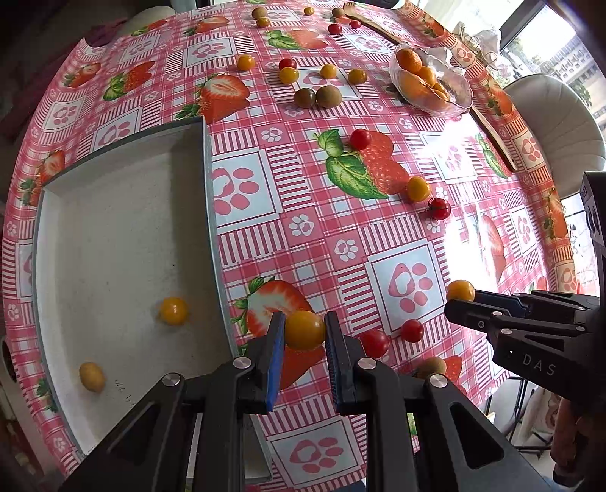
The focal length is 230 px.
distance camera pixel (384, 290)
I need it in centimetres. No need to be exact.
19
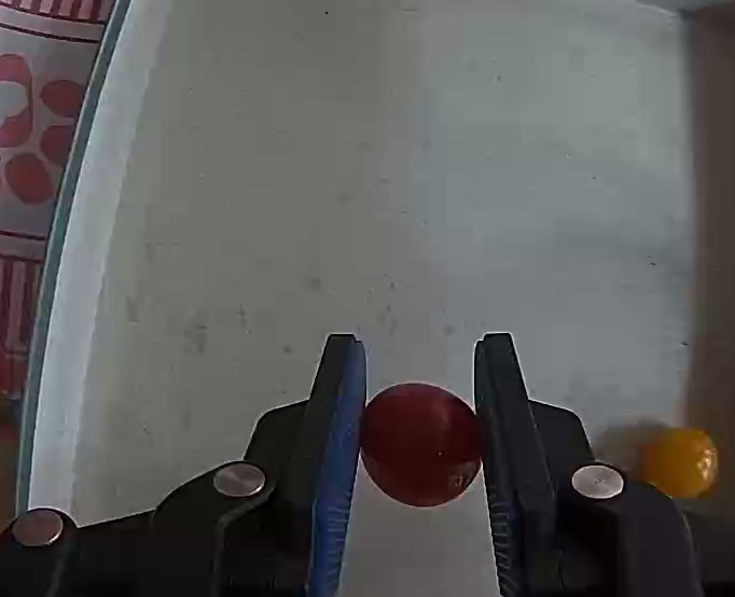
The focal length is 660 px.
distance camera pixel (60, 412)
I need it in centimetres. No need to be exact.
16
